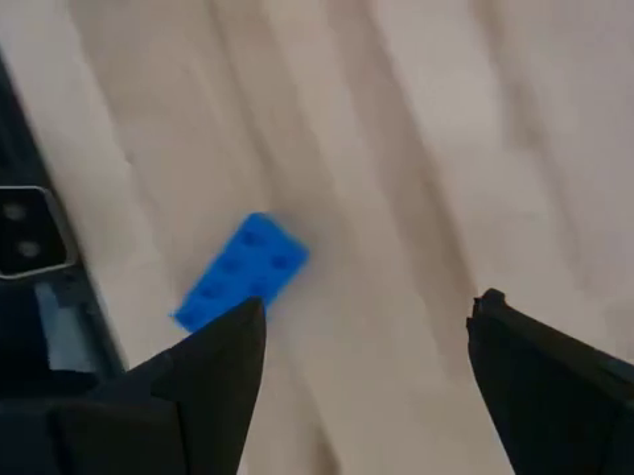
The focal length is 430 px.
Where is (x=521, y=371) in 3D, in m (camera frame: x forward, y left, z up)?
(0.079, -0.038, -0.025)

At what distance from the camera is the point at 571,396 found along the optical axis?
0.216 ft

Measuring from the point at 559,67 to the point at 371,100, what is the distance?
81 millimetres

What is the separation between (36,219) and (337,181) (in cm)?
14.3

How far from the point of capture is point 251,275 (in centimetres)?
19.0

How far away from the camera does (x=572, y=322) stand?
18.9cm

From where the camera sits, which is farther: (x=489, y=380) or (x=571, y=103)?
(x=571, y=103)

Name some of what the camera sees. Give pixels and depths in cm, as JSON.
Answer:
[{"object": "blue block", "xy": [243, 269], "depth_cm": 19.0}]

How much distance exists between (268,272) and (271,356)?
50 millimetres

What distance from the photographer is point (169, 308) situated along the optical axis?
0.22 meters

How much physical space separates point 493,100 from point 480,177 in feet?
0.11

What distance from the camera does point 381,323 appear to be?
0.20 metres

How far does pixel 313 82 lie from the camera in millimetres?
199

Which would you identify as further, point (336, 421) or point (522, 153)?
point (336, 421)

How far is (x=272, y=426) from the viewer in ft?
0.71

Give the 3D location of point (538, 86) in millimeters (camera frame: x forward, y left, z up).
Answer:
(184, -96, 65)

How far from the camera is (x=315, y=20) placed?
0.20m

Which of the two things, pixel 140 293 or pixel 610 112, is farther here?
pixel 140 293
